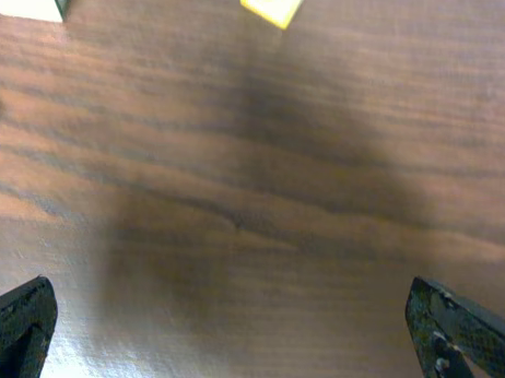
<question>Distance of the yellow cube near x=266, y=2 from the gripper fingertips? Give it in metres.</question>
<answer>0.160</answer>
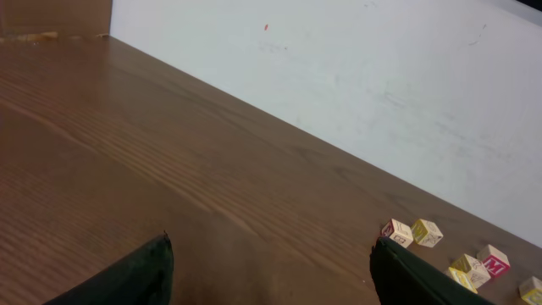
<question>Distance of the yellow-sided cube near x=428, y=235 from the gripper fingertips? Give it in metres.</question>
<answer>0.411</answer>
